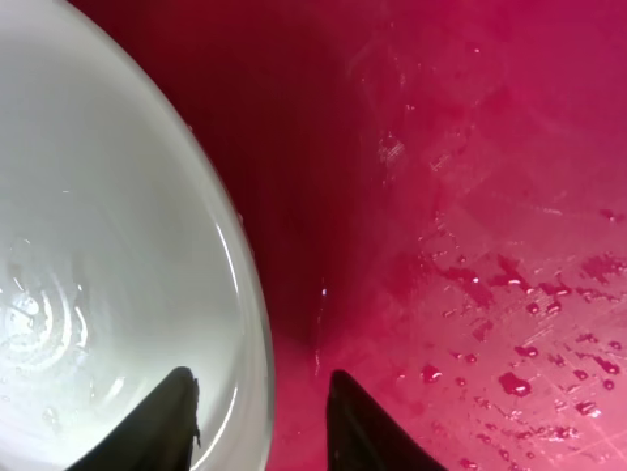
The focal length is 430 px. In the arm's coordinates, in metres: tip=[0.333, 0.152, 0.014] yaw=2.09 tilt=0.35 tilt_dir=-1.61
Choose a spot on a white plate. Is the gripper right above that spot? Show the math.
White plate: pixel (50, 280)
Where the gripper would land: (277, 350)
Offset right in the image ≈ -0.071 m
Offset up in the image ≈ 0.012 m
Image right, in the arm's axes = (cos(yaw), sin(yaw)) = (cos(2.09), sin(2.09)) = (-0.496, 0.868)
Image up, in the arm's axes = (-sin(yaw), cos(yaw)) = (-0.868, -0.496)
Move = offset right × image right + offset up × image up = -0.071 × (-0.496, 0.868) + 0.012 × (-0.868, -0.496) = (0.025, -0.068) m
Target = tip + move = (0.333, 0.152) + (0.025, -0.068) = (0.358, 0.084) m
Distance to move = √(0.025² + (-0.068)²) = 0.072 m
Lined up (within 0.02 m)? 0.072 ≥ 0.02, so no
